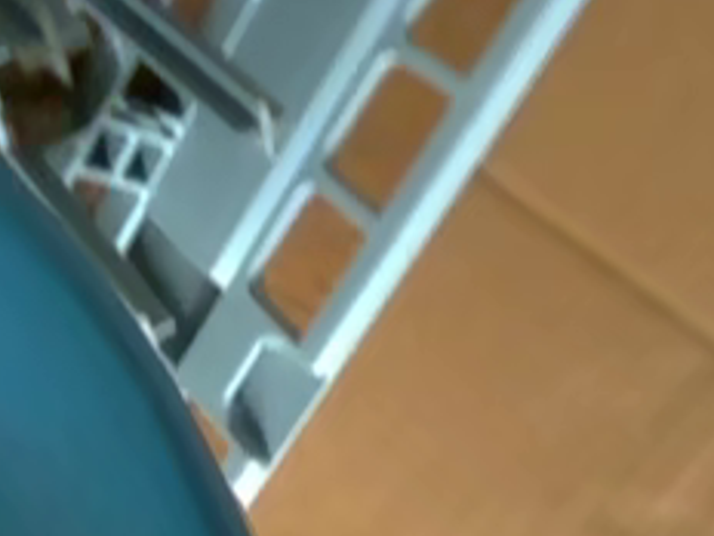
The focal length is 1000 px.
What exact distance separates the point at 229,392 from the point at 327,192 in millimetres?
62

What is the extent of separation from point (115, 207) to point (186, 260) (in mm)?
28

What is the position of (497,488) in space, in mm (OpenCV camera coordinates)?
(55, 87, 387)

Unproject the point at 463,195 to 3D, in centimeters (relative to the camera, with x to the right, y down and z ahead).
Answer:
(4.5, -3.0, 42.5)

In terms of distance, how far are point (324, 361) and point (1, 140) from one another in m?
0.101

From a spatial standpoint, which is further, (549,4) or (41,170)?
(41,170)

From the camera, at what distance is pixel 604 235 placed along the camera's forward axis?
382 millimetres

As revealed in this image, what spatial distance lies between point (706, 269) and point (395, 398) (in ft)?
0.455

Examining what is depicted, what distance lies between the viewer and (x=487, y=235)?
16.27 inches

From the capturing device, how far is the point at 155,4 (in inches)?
9.68

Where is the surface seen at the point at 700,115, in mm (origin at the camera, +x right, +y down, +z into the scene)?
(124, -55, 369)

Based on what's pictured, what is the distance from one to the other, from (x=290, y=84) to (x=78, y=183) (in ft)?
0.222

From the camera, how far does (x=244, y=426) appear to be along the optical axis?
272 millimetres

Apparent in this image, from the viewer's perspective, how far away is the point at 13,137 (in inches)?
10.46

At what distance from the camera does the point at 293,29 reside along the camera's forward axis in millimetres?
268

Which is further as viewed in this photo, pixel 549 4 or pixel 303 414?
pixel 303 414

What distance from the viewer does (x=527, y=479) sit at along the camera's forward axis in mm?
380

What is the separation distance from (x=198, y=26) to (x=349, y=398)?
207 millimetres

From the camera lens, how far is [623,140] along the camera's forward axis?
0.385m

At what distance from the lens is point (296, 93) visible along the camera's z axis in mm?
265
